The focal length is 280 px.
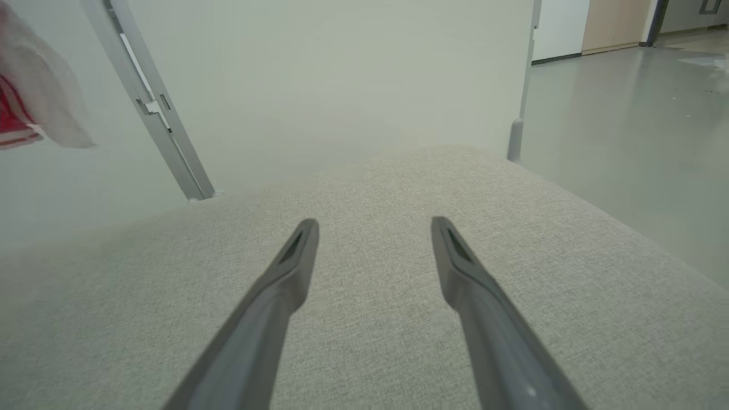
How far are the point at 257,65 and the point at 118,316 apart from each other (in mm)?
574

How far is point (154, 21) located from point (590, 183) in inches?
55.66

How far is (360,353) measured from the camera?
7.59 inches

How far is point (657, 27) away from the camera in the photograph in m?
2.826

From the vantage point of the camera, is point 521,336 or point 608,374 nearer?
point 521,336

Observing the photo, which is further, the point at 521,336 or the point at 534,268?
the point at 534,268

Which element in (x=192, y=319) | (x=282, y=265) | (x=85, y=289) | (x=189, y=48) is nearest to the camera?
(x=282, y=265)

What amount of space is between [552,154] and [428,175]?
118.9cm

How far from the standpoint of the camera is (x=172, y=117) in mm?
640

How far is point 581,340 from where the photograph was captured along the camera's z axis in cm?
18.1

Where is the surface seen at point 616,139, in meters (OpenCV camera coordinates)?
(1.241, -0.323, 1.342)

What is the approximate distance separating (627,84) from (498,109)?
209.3cm

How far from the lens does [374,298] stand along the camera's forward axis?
228mm

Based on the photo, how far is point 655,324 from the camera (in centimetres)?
18.1

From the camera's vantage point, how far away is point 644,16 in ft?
9.507

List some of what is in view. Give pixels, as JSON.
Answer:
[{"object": "garment", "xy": [23, 113]}]

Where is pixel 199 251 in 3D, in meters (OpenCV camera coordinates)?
(-0.181, 0.051, 0.306)

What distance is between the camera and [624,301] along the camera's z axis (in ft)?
0.651
